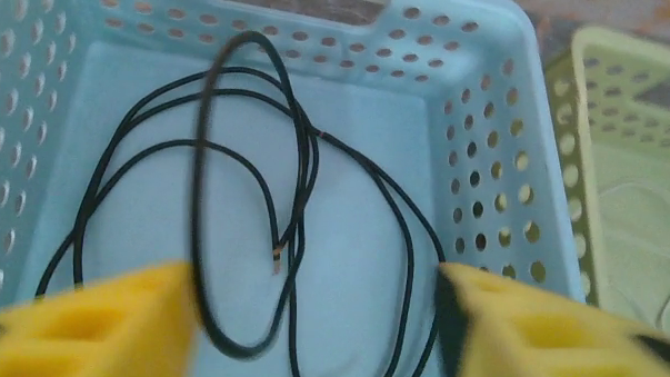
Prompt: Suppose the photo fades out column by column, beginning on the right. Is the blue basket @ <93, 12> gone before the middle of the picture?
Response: no

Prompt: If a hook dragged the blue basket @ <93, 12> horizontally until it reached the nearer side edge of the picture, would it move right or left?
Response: left

